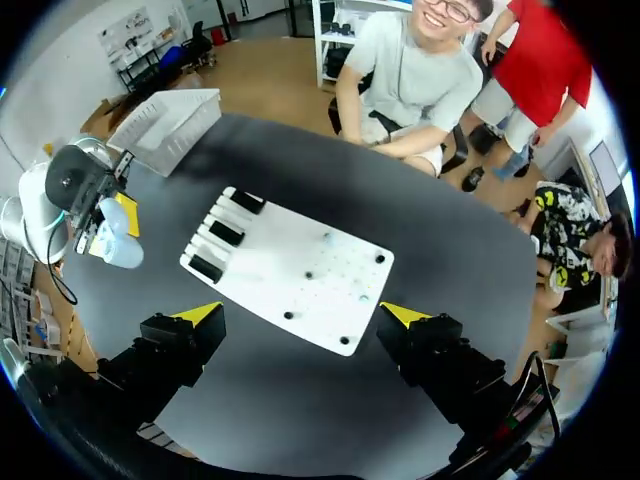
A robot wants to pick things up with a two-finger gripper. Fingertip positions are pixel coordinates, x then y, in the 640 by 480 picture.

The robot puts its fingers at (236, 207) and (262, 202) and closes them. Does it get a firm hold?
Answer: No

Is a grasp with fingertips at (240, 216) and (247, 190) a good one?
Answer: Yes

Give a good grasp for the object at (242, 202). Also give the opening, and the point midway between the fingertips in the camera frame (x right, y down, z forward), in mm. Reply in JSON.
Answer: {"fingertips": [[242, 216], [255, 194]], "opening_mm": 43, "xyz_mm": [-94, -45, 324]}

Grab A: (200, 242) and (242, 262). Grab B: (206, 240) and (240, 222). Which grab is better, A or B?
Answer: B

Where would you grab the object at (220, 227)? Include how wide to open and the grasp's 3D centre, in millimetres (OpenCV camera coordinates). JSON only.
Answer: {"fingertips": [[222, 249], [235, 224]], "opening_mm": 43, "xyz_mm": [-121, 5, 305]}

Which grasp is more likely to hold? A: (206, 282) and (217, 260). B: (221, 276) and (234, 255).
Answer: A

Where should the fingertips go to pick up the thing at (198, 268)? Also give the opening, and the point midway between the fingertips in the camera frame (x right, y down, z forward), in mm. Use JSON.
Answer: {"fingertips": [[205, 283], [217, 259]], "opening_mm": 42, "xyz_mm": [-143, 56, 285]}

